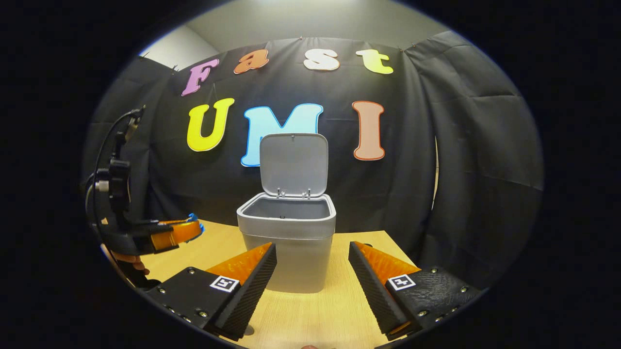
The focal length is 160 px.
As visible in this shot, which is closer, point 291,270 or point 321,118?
point 291,270

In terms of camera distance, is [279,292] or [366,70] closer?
[279,292]

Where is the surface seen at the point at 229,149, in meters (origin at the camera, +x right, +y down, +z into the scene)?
(-0.367, -0.150, 0.606)

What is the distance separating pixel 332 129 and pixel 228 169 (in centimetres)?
49.0

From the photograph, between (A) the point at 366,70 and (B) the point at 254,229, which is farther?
(A) the point at 366,70

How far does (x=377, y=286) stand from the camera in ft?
0.210

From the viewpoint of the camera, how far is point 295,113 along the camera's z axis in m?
0.573

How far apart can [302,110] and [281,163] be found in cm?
31.7

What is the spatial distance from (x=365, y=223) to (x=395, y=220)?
16.3 centimetres

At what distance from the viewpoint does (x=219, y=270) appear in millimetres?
76

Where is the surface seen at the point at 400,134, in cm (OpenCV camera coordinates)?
(40.5, -23.3, 59.7)

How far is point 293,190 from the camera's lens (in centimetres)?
44.1

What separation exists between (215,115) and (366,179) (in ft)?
2.589

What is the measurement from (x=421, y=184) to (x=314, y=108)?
2.039 feet

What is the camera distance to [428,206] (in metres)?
0.589

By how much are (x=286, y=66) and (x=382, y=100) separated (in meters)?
0.499

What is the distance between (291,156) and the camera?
0.409m

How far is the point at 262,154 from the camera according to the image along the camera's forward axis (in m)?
0.408

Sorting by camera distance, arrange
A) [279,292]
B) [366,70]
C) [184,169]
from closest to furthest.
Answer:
1. [279,292]
2. [366,70]
3. [184,169]

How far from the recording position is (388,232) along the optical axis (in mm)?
689

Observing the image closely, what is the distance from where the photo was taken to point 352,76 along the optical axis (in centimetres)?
55.8

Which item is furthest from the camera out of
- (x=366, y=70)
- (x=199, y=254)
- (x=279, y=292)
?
(x=366, y=70)

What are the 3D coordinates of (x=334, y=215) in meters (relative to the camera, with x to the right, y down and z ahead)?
(0.039, 0.072, 0.260)
